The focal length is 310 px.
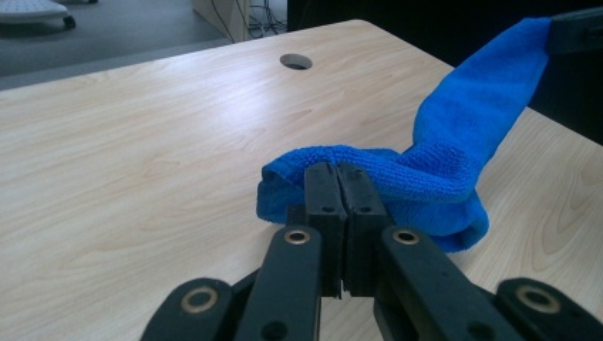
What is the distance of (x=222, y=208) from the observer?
0.264 m

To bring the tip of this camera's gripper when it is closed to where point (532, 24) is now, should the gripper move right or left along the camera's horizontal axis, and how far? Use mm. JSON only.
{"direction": "right", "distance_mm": 155}

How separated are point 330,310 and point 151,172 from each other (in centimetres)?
19.4

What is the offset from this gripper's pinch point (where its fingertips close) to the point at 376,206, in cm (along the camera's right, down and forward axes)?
(0.9, 0.1, -3.8)

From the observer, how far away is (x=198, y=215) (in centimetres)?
25.5

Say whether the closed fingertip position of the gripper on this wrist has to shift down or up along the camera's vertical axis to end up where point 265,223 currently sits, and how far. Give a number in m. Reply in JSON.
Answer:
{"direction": "down", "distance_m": 0.037}

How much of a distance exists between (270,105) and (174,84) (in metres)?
0.121

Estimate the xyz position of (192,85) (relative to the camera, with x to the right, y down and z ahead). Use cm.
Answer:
(-13.4, -10.4, 37.8)

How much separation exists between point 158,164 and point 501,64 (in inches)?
11.55

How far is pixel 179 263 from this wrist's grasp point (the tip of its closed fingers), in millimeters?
161

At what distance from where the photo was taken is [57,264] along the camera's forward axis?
0.211 m

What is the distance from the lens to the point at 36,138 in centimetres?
28.4

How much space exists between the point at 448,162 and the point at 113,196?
25.2cm

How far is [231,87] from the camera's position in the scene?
389 mm

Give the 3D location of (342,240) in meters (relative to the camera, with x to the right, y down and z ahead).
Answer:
(0.010, 0.017, 0.074)

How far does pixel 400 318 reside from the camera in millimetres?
65

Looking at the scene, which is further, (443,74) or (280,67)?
(443,74)

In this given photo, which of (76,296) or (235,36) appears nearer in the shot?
(76,296)

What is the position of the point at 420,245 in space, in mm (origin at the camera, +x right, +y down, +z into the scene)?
(26, 16, 66)

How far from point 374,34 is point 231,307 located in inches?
24.34

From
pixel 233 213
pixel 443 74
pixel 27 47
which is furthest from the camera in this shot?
pixel 27 47

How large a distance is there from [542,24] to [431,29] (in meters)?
1.048

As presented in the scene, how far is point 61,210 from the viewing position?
0.783ft

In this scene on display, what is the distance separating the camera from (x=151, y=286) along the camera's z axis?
211mm

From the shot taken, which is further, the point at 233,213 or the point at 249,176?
the point at 249,176

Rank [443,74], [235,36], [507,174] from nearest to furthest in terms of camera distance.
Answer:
[507,174]
[443,74]
[235,36]

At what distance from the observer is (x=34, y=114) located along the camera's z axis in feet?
0.998
